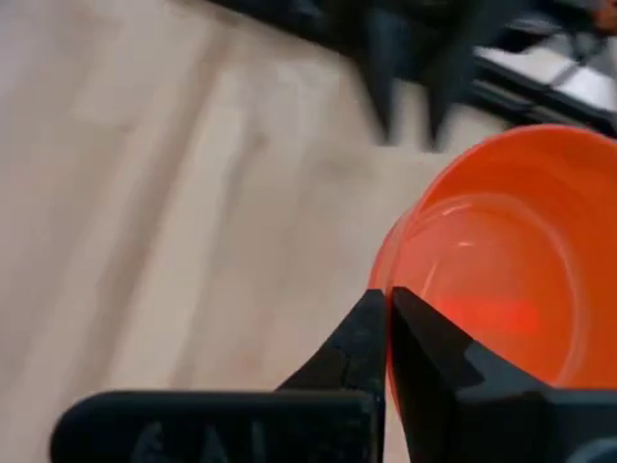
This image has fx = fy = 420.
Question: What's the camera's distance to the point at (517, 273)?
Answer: roughly 6.0 inches

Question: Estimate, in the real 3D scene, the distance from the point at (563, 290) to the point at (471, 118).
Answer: roughly 14.1 inches

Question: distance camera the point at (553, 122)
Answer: roughly 19.0 inches

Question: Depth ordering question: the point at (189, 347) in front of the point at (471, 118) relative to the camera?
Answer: yes

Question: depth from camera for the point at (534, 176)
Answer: roughly 5.7 inches

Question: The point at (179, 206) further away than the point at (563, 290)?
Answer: yes

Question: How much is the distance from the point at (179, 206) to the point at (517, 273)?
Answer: roughly 9.8 inches

